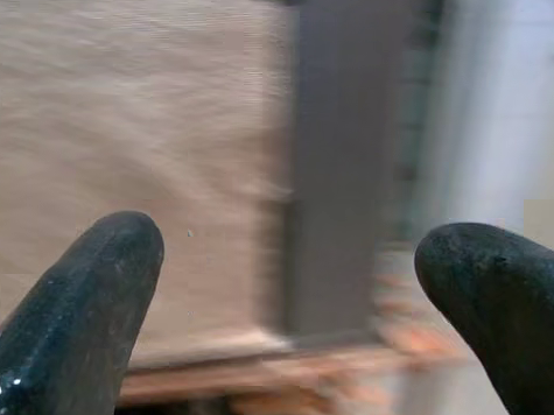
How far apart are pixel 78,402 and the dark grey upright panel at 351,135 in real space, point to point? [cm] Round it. 31 cm.
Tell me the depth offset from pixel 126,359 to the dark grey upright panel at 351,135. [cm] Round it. 27 cm.
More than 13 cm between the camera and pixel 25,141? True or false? True.
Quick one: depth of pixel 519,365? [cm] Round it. 8 cm.
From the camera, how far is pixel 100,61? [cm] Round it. 31 cm.
